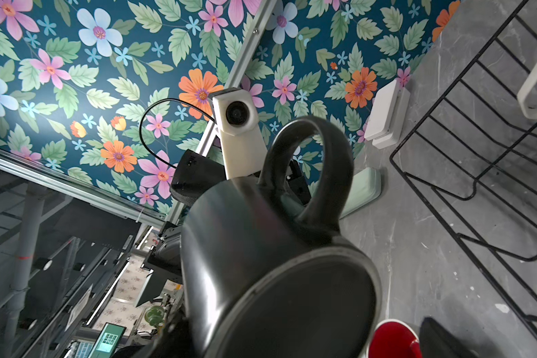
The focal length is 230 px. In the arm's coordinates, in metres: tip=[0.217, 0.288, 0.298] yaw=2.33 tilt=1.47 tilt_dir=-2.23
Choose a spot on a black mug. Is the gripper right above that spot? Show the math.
Black mug: pixel (284, 289)
Where the gripper would land: (300, 329)
Error right in the picture ≈ 0.018 m, after correcting for the viewing angle (in raw pixels, the point is left of the landing spot)
Error up in the picture ≈ 0.001 m
Picture right, in the arm's axes = (cos(yaw), sin(yaw)) = (cos(2.33), sin(2.33)) = (-0.688, 0.725)
Picture up, in the arm's axes = (-sin(yaw), cos(yaw)) = (-0.725, -0.688)
Move = error right * picture right + error up * picture up = 0.018 * (-0.688, 0.725) + 0.001 * (-0.725, -0.688) = (-0.013, 0.012) m
Goal = tip + move = (0.217, 0.288) + (-0.013, 0.012) = (0.204, 0.300) m
Length of the move = sqrt((-0.013)^2 + 0.012^2) = 0.018 m
Lined up (within 0.02 m)? 0.018 < 0.02, so yes
